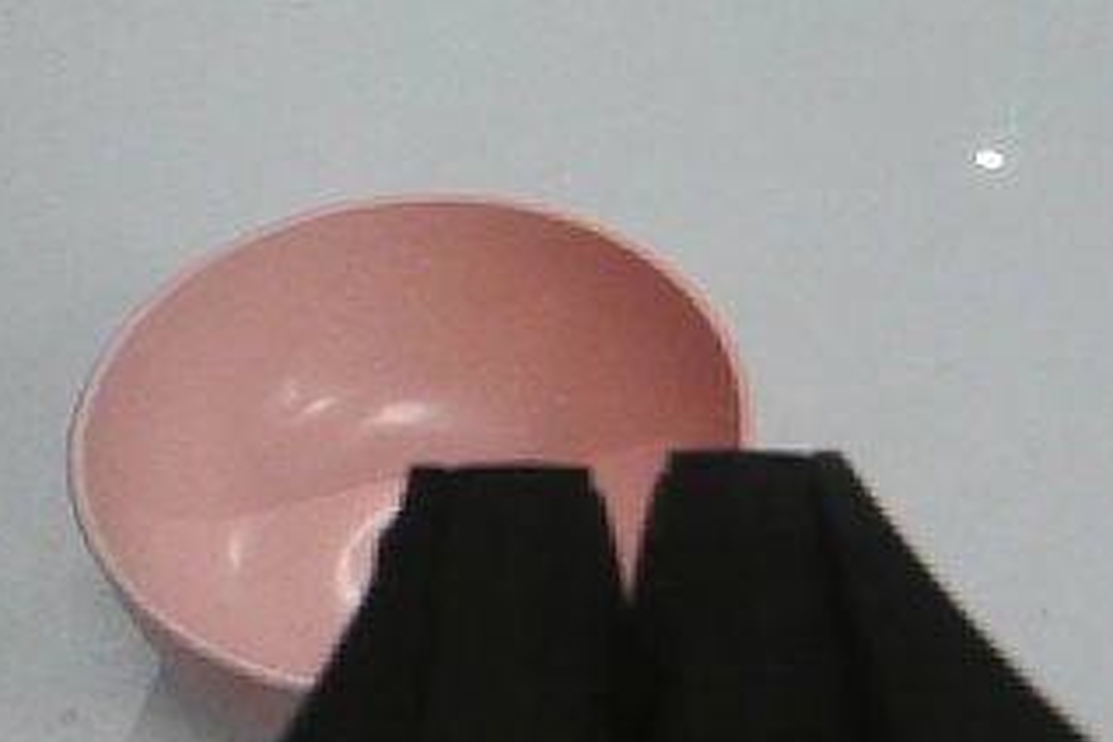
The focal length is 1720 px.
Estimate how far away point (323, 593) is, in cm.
36.2
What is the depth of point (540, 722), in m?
0.084
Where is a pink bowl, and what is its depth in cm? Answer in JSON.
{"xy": [362, 344], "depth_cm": 39.7}
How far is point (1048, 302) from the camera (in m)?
0.461
